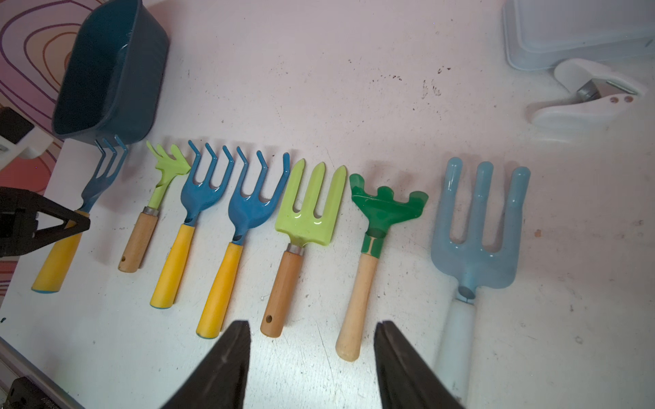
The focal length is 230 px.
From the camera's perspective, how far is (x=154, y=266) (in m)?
0.323

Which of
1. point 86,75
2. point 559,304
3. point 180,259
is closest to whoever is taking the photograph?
point 559,304

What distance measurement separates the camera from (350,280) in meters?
0.239

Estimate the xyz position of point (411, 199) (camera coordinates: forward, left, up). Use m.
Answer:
(0.213, -0.086, 0.004)

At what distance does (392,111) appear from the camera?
0.880 ft

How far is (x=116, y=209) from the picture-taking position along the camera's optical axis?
0.372 metres

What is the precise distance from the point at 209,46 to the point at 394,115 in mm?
344

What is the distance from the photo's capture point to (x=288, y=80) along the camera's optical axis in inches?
12.84

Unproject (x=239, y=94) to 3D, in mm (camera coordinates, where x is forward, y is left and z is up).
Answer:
(349, 119, 155)

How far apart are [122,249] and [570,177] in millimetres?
548

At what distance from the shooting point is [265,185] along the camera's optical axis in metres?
0.298

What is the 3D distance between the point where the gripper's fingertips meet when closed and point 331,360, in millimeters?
162

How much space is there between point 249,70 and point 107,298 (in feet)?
1.252

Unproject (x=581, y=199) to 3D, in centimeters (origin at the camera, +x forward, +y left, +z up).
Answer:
(19.7, -22.7, 0.4)

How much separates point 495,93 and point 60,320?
0.656 metres

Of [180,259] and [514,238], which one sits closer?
[514,238]

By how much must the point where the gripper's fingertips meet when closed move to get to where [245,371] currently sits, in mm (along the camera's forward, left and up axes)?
(-4, 30, -11)

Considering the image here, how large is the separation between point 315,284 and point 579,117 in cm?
27.4

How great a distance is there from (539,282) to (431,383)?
0.204 meters

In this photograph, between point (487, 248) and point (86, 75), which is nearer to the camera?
point (487, 248)

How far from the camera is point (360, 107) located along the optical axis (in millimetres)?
282

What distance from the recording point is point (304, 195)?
0.272m

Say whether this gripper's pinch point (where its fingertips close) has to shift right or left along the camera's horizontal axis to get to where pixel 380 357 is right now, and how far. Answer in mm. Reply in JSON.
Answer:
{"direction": "right", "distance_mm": 24}

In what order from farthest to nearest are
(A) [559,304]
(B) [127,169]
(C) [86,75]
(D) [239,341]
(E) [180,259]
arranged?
(C) [86,75] > (B) [127,169] > (E) [180,259] > (A) [559,304] > (D) [239,341]

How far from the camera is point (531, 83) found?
229 millimetres

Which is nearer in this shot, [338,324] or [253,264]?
[338,324]

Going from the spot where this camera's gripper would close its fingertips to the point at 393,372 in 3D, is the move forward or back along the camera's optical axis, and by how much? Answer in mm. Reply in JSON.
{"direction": "back", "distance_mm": 19}
